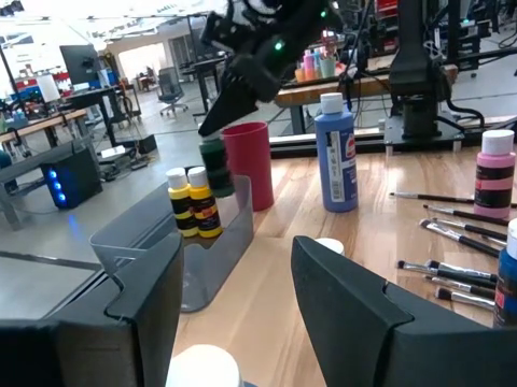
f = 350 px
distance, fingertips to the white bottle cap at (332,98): 0.408 m.
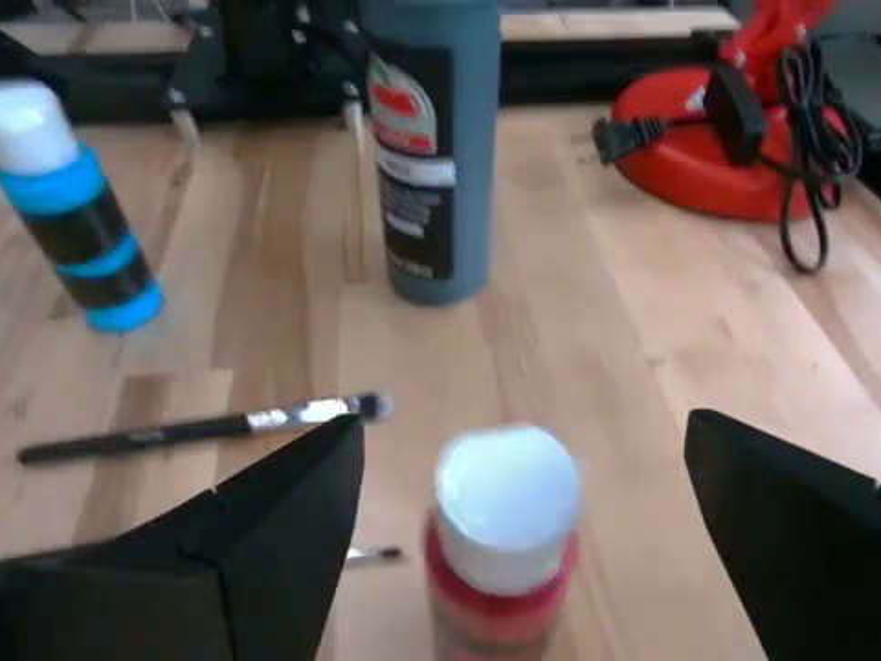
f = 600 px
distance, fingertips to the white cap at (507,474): 0.010 m.
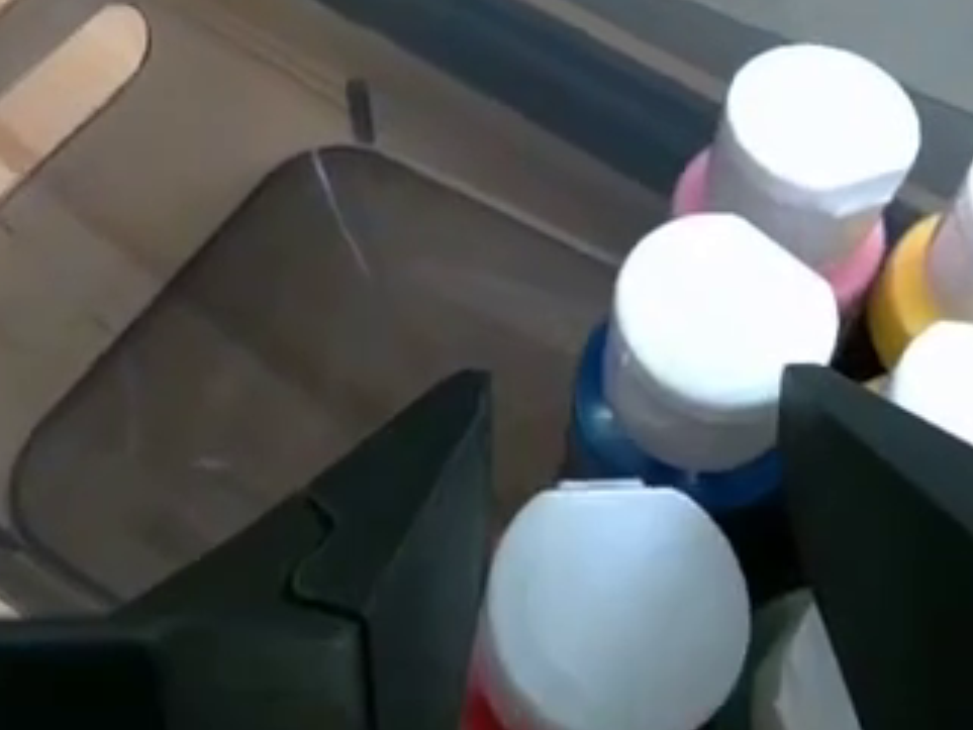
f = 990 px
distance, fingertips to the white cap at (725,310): 0.014 m.
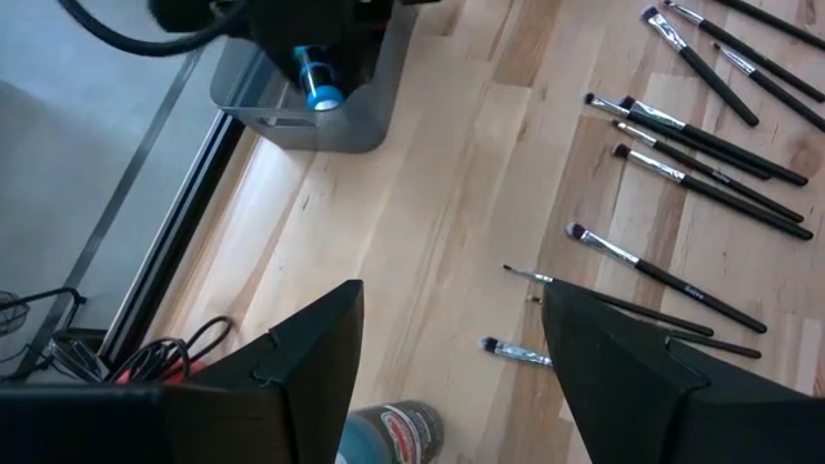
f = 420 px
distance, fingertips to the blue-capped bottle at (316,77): 0.278 m.
